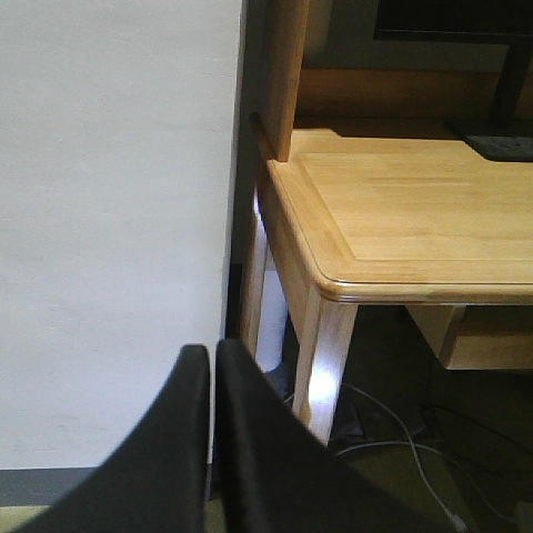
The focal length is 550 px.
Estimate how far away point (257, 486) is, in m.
0.068
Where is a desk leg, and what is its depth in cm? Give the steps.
Location: (329, 321)
Edges: (297, 361), (342, 371)
Size in pixels = √((342 − 297)² + (371 − 361)²) = 46 px
Actual size ≈ 4.9 cm
Distance from the camera = focal length × actual size ÷ size in pixels = 550 × 4.9 ÷ 46 = 58.6 cm
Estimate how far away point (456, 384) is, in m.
1.443
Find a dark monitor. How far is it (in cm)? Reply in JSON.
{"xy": [524, 24], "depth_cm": 75.2}
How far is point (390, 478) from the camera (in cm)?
119.1
